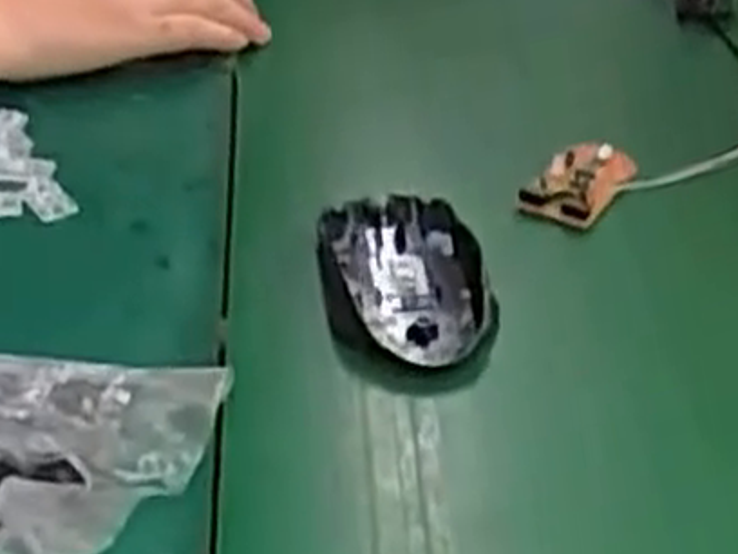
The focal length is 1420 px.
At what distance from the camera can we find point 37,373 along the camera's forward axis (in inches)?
20.65

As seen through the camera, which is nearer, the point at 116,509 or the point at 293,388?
the point at 116,509

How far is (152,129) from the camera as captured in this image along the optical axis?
685 millimetres

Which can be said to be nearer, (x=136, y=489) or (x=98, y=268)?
(x=136, y=489)

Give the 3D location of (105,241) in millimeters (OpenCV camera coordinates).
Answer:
(-111, -15, 617)

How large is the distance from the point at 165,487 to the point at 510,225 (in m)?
0.23

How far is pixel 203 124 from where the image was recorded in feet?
2.24

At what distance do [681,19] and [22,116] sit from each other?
402 mm

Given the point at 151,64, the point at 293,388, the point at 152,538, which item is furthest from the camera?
the point at 151,64

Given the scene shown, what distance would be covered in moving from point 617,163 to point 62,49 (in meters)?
0.28

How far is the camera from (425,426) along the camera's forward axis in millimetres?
524

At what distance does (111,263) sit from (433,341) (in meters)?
0.14

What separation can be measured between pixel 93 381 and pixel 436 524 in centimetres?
13.6

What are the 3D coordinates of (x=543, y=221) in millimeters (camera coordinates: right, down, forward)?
(80, -25, 646)

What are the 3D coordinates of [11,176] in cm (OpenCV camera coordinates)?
(-15.8, -4.5, 64.7)

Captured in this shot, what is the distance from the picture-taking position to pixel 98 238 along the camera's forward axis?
0.62 metres

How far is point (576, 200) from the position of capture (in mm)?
648

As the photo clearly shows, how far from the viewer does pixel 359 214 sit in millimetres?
631

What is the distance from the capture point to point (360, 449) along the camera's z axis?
1.710 ft

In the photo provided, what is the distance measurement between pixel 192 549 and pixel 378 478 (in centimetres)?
7.5

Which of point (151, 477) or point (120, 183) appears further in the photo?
point (120, 183)

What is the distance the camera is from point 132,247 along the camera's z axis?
24.39 inches

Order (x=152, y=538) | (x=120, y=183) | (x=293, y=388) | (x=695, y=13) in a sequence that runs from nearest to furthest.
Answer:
(x=152, y=538) → (x=293, y=388) → (x=120, y=183) → (x=695, y=13)
